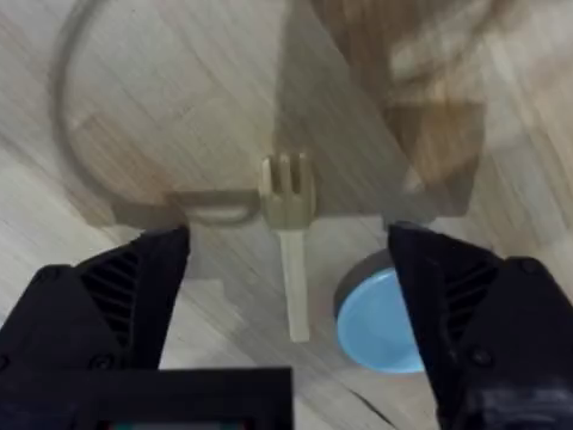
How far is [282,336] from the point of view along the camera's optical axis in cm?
25.2

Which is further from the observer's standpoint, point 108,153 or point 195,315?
point 195,315

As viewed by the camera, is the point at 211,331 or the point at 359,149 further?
the point at 211,331

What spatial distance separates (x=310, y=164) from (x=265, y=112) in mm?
30

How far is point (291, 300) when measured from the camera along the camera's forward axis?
0.23m

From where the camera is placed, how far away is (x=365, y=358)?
0.807 ft

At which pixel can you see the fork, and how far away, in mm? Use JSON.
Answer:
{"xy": [290, 245], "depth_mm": 214}

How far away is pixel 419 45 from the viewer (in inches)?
6.52

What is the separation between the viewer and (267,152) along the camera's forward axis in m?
0.19

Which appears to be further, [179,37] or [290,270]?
[290,270]

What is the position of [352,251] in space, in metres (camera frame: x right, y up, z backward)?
(0.033, -0.018, -0.219)

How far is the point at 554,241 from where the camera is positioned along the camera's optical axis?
219mm

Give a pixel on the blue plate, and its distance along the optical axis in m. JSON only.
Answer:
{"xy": [376, 317], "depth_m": 0.234}

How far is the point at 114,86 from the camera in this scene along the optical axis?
0.17 meters

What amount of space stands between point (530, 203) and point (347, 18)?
123 millimetres

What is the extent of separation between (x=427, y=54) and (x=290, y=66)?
53mm

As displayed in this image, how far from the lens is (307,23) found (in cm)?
16.0

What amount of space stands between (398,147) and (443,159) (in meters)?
0.02

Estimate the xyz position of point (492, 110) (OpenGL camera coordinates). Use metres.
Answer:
(0.085, 0.043, -0.180)
